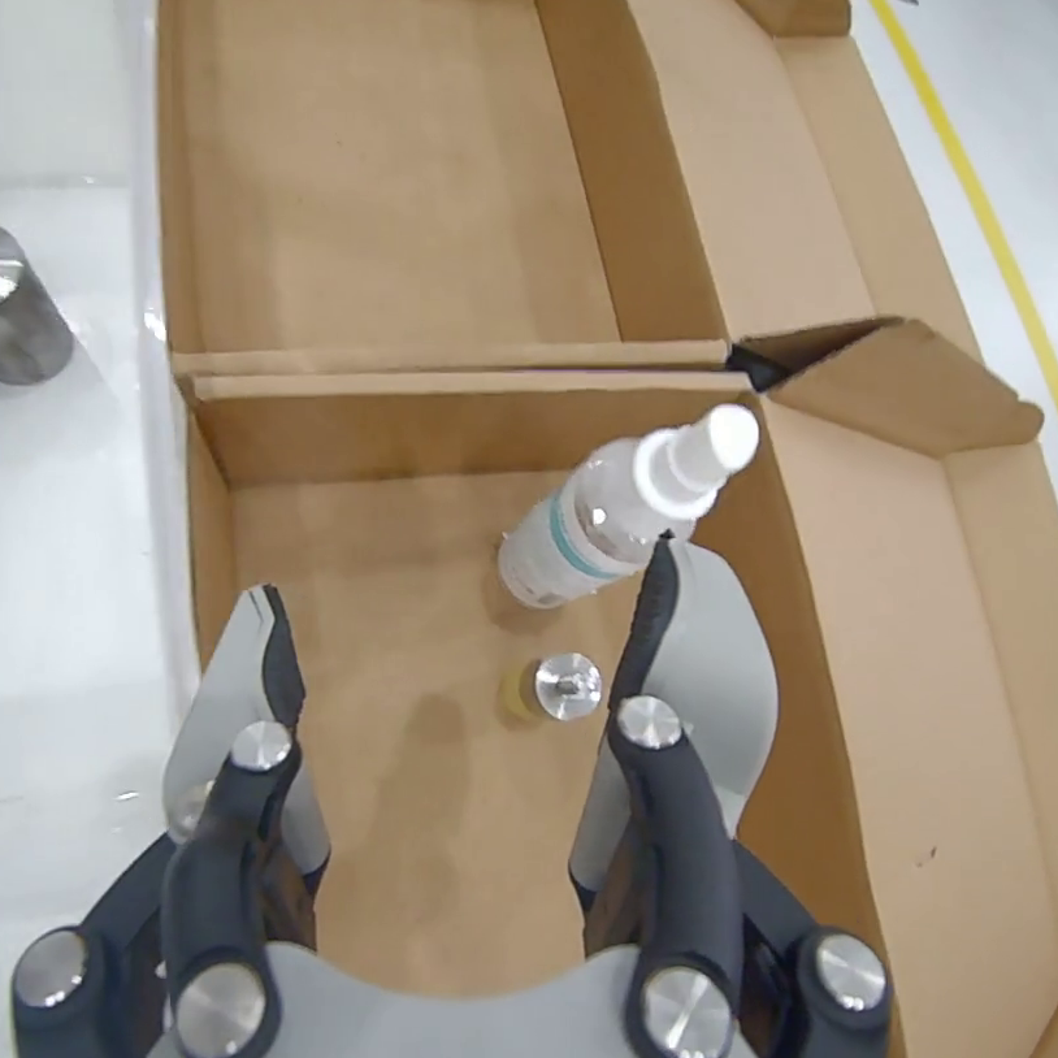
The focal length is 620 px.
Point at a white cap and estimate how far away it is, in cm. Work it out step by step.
Location: (685, 469)
Edge pixels: (650, 504), (737, 404)
Size in pixels = √((737 - 650)² + (504 - 404)²) = 133 px
True size ≈ 3.4 cm
Depth = focal length × true size / size in pixels = 620 × 3.4 / 133 = 15.8 cm
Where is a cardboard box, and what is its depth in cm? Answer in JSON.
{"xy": [945, 794], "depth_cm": 26.2}
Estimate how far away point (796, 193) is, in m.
0.36
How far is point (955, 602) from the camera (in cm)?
32.6
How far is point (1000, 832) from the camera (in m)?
0.29
